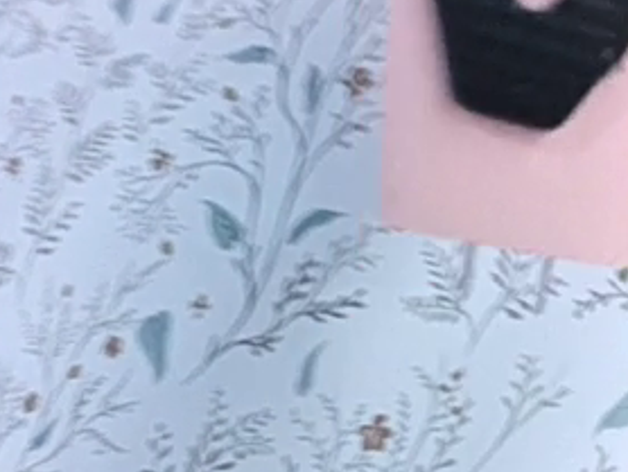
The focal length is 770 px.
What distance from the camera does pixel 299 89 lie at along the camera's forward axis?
36.7 cm

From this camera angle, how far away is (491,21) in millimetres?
88

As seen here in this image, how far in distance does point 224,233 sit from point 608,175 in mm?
264

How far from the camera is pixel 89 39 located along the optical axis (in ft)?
1.49

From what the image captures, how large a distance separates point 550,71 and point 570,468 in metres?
0.20

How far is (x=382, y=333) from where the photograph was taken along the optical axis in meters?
0.30

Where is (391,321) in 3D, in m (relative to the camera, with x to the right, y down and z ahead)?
(0.030, 0.034, 0.299)

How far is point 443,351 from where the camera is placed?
285 millimetres

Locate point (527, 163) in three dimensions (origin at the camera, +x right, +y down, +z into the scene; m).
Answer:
(0.028, -0.010, 0.100)

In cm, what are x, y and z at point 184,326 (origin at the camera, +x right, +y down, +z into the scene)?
(-5.8, 3.9, 33.8)

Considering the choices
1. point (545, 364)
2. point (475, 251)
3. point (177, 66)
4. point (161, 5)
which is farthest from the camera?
point (161, 5)

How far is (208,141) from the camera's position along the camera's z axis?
1.236 ft

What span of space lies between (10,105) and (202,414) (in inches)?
10.32

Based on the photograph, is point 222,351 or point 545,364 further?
point 222,351

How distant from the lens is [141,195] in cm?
38.1

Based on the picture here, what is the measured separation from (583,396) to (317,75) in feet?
0.65

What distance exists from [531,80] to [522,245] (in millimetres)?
26

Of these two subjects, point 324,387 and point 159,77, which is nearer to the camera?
point 324,387

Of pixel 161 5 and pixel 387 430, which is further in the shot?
pixel 161 5

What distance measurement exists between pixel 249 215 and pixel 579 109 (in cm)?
26.0

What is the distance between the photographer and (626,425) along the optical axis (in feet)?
0.81

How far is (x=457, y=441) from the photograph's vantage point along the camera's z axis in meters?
0.27

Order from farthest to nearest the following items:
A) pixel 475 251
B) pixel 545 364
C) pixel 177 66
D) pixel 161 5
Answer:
pixel 161 5
pixel 177 66
pixel 475 251
pixel 545 364
